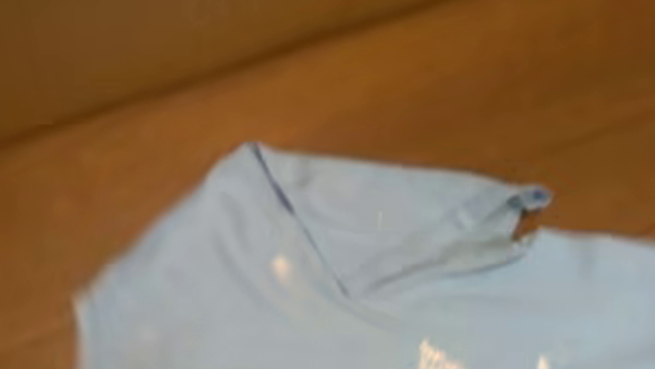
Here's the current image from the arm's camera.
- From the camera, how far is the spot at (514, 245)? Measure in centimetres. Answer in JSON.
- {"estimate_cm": 59.4}
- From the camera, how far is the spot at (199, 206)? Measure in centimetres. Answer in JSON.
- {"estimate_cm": 55.6}
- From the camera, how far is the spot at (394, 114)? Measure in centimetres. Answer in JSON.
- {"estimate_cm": 63.1}
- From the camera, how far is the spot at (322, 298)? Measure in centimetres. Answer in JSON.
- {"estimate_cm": 54.2}
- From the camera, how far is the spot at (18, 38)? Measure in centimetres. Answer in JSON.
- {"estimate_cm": 45.7}
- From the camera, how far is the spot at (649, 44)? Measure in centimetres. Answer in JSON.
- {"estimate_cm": 71.9}
